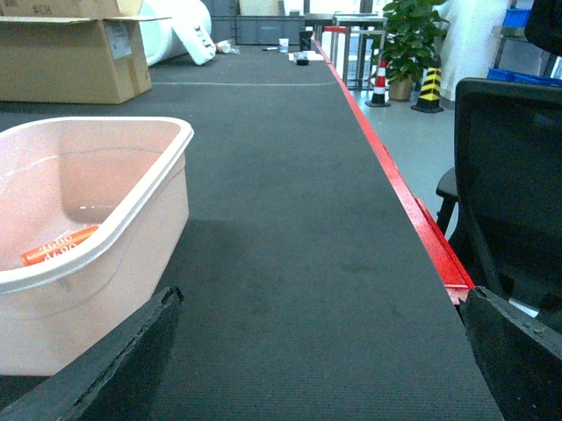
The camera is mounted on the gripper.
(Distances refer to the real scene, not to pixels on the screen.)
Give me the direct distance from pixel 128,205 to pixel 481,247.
812 mm.
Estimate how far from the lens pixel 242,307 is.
389 mm.
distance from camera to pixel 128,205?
281 mm.
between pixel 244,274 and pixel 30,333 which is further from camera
Pixel 244,274.
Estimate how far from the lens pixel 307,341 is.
352 mm.
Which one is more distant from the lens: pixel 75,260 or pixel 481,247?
Pixel 481,247.
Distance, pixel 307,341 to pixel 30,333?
231 mm.
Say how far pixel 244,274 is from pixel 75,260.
232 mm.
